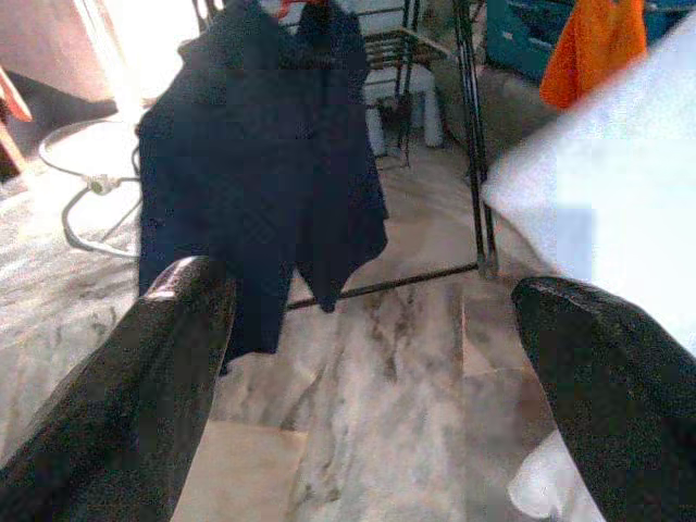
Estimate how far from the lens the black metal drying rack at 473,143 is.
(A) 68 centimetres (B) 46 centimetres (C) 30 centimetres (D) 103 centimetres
(D) 103 centimetres
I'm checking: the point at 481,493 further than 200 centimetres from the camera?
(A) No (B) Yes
(A) No
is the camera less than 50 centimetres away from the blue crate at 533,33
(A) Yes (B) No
(B) No
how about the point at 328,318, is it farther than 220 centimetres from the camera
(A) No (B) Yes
(A) No
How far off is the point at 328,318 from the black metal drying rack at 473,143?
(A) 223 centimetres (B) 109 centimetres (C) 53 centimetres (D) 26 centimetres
(C) 53 centimetres
